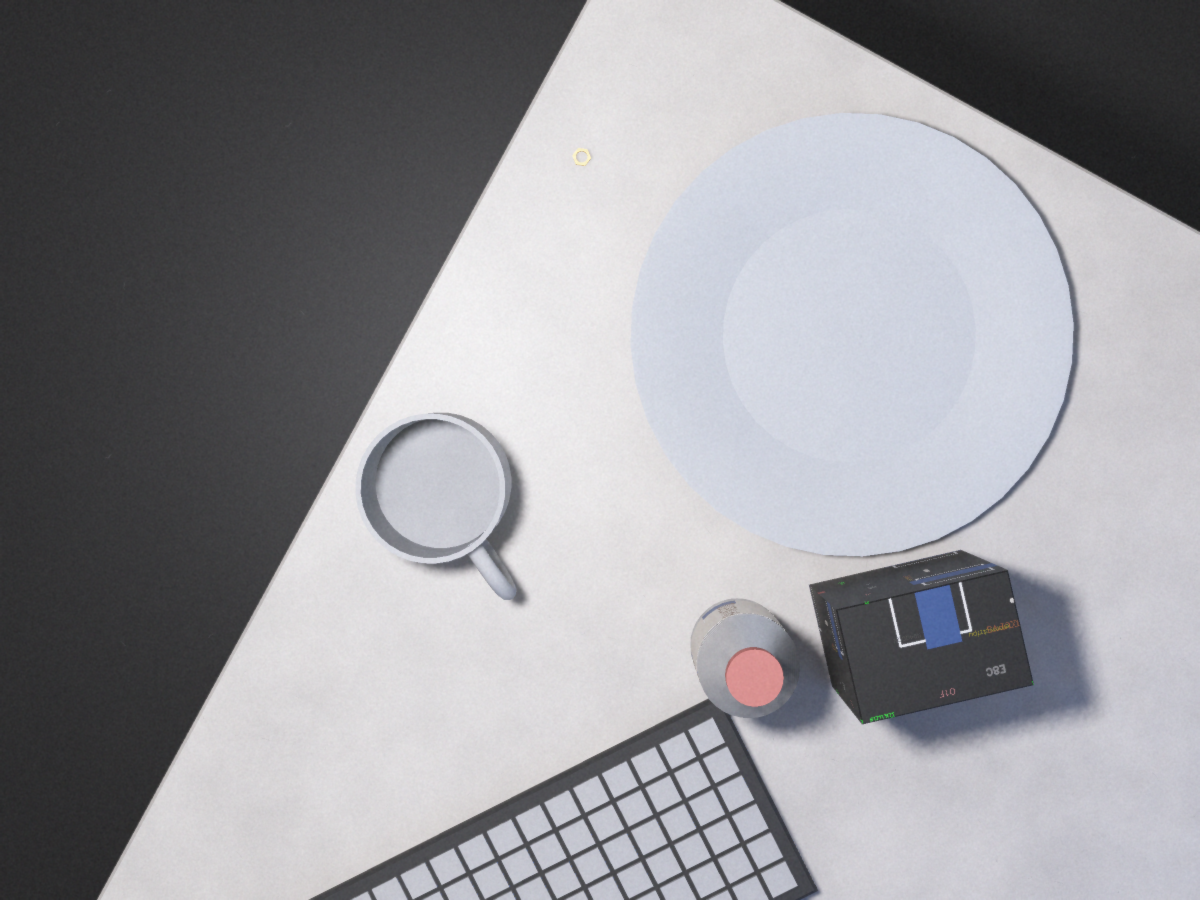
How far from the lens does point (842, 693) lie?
1.286m

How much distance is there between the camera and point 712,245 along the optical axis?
1341 millimetres

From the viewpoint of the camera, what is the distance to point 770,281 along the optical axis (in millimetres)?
1348

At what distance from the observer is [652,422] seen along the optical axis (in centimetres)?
133.6

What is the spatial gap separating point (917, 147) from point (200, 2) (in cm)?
88.6

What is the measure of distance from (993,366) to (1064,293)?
2.32 inches

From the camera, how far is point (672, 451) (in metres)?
1.337

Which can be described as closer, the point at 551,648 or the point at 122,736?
the point at 551,648

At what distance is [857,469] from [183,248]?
86.1cm

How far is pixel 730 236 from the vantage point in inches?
52.83

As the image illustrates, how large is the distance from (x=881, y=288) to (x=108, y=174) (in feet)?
2.965

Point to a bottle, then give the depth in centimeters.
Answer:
(744, 658), 119.9 centimeters

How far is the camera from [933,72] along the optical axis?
2005mm

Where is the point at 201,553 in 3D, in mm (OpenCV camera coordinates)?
(-352, 92, 2016)

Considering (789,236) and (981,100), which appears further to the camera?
(981,100)

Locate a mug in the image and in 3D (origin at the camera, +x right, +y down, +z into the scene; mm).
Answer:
(437, 492), at (-96, 25, 1351)

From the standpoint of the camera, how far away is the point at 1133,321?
135.2 centimetres

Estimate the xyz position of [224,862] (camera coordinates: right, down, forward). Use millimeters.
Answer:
(-224, 246, 1360)
